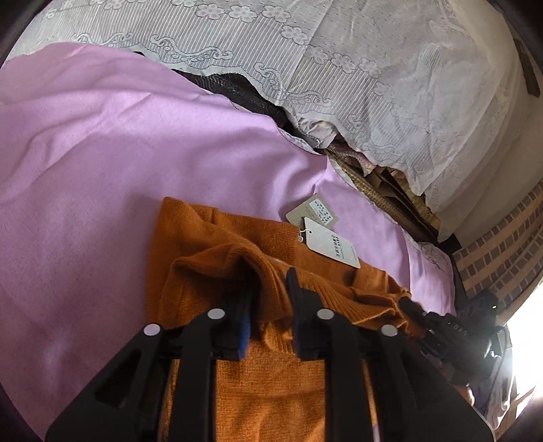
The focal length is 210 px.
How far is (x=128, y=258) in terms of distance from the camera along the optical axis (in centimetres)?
10.5

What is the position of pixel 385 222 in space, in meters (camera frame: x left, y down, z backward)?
(-0.226, -0.001, -0.364)

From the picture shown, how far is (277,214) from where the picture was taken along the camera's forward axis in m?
0.224

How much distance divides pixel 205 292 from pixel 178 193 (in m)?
0.097

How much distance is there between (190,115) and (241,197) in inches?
4.42

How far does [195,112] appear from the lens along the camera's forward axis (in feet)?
0.668

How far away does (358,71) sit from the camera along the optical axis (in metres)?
0.316

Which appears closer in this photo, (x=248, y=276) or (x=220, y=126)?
(x=248, y=276)

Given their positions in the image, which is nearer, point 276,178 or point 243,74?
point 276,178

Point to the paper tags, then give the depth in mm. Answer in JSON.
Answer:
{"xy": [331, 243], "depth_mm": 236}

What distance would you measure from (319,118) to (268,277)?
403mm

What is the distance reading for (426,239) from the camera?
635 millimetres

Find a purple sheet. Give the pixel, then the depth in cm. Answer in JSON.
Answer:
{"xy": [102, 170], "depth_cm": 11.4}

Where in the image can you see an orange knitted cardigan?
(272,391)

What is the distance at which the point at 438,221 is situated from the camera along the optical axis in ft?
1.990

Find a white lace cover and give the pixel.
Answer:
(339, 68)

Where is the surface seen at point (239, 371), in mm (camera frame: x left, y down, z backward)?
(16, 79, -89)

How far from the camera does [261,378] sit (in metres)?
0.092

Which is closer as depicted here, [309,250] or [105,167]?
[105,167]

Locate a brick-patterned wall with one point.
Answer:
(502, 245)

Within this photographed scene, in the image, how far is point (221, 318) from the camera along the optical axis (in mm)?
73

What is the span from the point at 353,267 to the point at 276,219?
4.35 inches
